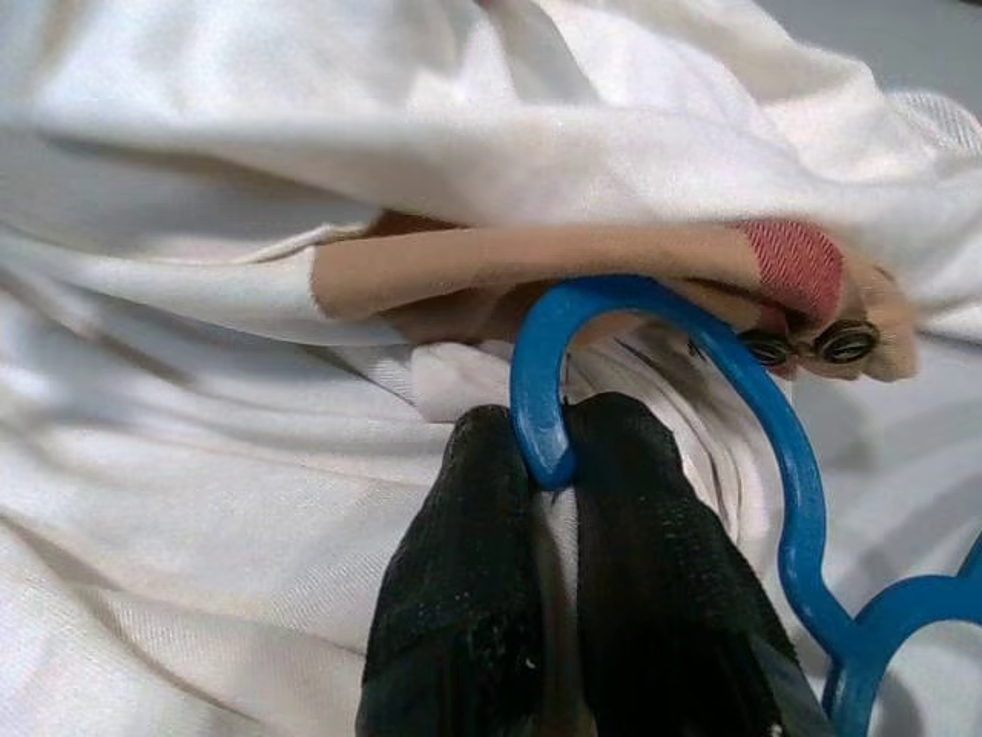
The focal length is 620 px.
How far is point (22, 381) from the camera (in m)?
0.12
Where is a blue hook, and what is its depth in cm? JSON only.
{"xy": [861, 645], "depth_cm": 9.2}
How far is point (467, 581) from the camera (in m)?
0.06
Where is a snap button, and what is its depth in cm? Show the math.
Pixel: (847, 341)
Opposite edges: (815, 341), (878, 341)
Size in the image = 878 − 815 = 63 px
Real size ≈ 1.0 cm
Depth = focal length × real size ÷ size in the image = 620 × 1.0 ÷ 63 = 9.8 cm
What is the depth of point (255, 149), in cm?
8.9
